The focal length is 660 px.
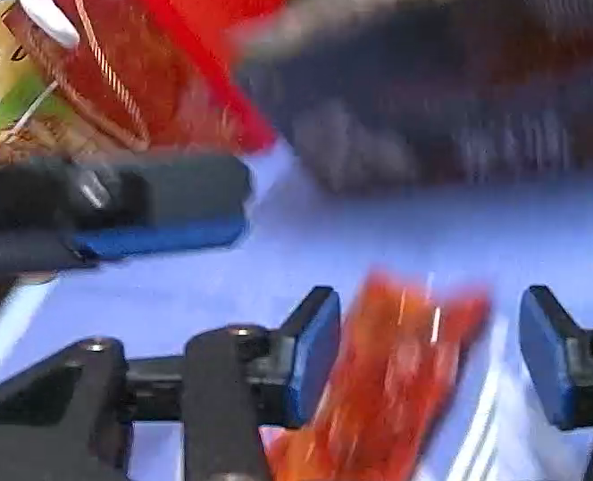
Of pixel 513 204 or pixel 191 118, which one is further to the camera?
pixel 191 118

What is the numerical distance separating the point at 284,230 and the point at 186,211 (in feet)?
0.576

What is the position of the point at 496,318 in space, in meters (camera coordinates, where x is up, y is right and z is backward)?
(-0.026, 0.063, -0.205)

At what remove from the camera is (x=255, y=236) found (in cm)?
36.3

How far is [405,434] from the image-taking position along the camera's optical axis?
19.7 cm

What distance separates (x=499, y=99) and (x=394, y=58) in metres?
0.042

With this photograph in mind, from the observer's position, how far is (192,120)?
48.5 centimetres

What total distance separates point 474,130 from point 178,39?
252 mm

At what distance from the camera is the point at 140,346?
0.368 meters

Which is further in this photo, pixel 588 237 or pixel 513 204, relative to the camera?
pixel 513 204

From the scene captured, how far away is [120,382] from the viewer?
8.9 centimetres

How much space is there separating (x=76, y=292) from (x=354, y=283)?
319 millimetres

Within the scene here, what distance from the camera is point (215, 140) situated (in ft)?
1.605

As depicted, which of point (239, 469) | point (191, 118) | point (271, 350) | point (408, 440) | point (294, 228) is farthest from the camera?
point (191, 118)

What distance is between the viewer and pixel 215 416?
7.8 centimetres

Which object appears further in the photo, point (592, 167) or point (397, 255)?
point (397, 255)

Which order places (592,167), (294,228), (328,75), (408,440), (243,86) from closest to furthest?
(408,440)
(592,167)
(328,75)
(243,86)
(294,228)

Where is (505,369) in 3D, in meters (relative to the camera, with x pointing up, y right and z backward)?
(-0.040, 0.061, -0.189)

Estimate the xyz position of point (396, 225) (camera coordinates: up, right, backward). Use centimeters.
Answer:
(0.6, 4.3, -28.1)

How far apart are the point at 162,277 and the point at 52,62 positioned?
23.7 centimetres

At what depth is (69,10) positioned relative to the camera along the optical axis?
1.441ft

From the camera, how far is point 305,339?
0.349 feet

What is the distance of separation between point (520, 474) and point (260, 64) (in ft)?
0.661
